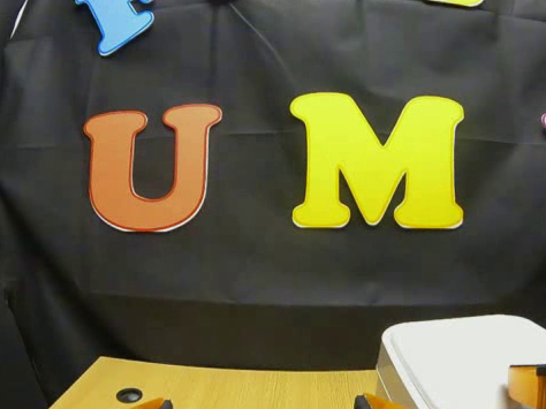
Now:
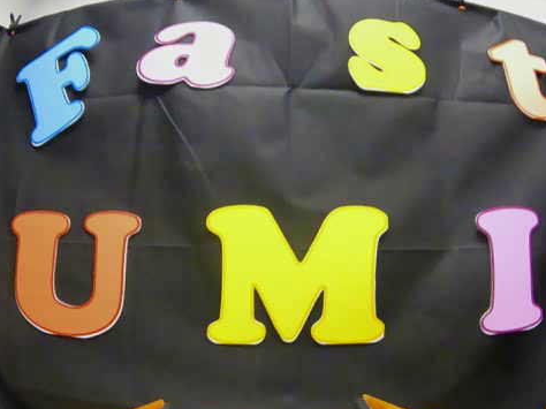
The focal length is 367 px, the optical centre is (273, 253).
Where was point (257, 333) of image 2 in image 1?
[342, 216]
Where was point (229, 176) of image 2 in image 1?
[310, 68]
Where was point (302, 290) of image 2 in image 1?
[385, 173]
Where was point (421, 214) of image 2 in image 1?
[492, 110]
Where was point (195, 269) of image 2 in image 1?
[279, 153]
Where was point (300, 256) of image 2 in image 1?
[382, 140]
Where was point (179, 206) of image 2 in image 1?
[260, 96]
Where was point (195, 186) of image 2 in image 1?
[276, 76]
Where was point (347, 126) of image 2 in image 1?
[417, 29]
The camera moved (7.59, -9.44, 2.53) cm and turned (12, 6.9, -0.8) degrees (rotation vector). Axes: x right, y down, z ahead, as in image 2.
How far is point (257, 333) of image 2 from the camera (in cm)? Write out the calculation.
In image 1: (342, 216)
Lens distortion: too large to triangulate
Depth ≈ 63.9 cm
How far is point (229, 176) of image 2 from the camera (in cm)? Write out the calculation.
In image 1: (310, 68)
Lens distortion: too large to triangulate
Depth ≈ 64.7 cm
